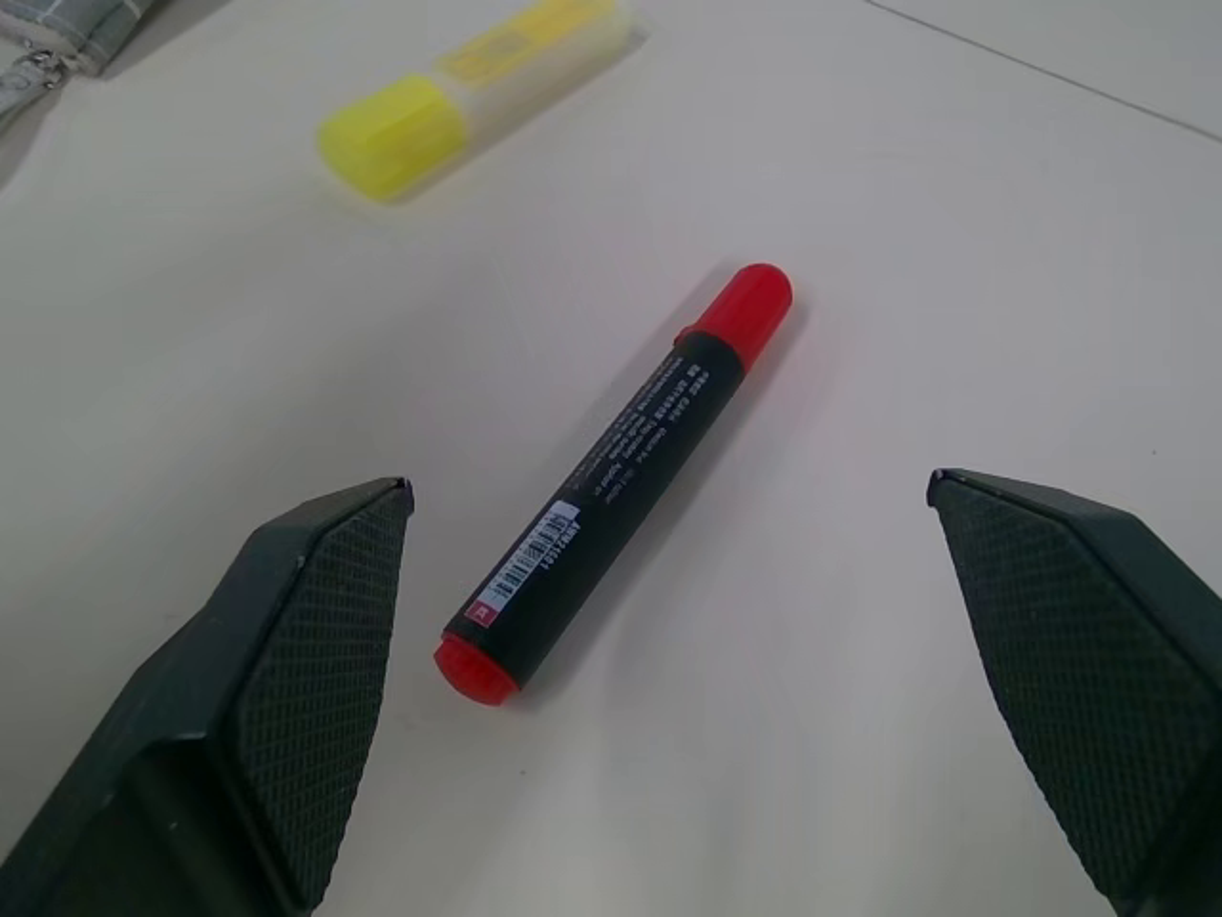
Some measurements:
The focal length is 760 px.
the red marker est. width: 0.7 in.
